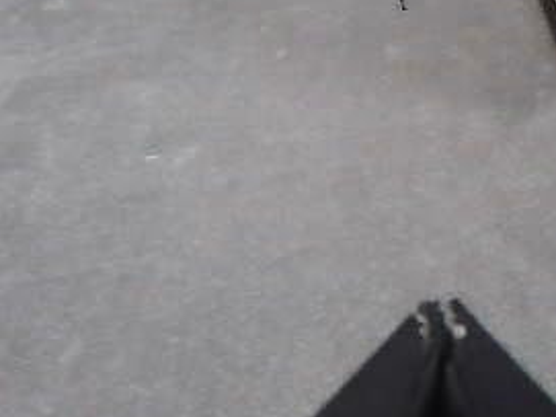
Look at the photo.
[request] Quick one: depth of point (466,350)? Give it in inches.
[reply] Approx. 4.3 in.
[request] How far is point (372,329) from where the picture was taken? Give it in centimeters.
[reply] Approx. 30.7 cm.
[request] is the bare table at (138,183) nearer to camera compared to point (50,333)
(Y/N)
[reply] N.
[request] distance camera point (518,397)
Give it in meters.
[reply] Approx. 0.097 m.
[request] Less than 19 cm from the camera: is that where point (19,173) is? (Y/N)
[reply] N.
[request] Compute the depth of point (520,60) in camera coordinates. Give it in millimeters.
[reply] Approx. 427 mm.
